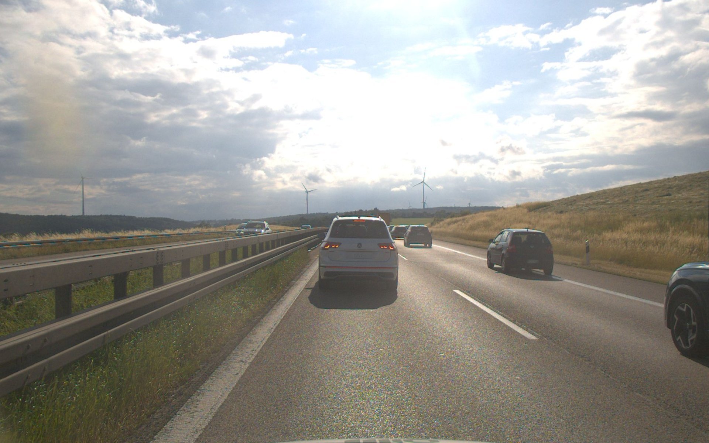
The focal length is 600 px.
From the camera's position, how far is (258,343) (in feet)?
24.8

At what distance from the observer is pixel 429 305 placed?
11317mm

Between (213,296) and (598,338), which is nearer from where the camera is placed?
(598,338)

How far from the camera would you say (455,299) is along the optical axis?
12.3 metres

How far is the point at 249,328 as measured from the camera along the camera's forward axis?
873cm

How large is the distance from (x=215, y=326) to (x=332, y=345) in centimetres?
156

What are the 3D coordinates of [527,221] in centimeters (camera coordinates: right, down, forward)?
(2067, 45, 7349)

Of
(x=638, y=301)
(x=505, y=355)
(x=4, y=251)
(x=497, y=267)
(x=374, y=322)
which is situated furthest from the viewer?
(x=4, y=251)

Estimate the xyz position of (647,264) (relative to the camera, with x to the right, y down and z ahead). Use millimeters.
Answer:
(12069, 1879, 25022)

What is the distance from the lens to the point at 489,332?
8512 millimetres

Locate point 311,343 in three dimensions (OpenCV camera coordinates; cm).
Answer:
(-62, 153, 760)

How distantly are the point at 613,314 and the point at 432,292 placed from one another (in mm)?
4008

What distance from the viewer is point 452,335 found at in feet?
27.0

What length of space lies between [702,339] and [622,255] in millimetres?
22012

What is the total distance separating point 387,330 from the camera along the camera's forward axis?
8.50 m

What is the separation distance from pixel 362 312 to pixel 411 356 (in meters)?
3.31

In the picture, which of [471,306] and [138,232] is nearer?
[471,306]

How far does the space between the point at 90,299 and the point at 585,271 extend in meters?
18.6

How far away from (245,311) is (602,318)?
19.5 ft

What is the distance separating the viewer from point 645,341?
8102 mm

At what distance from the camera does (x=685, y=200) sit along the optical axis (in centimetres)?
6240

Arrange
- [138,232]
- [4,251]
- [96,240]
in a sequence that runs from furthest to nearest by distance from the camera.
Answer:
1. [138,232]
2. [96,240]
3. [4,251]

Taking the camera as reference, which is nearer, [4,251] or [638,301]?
[638,301]
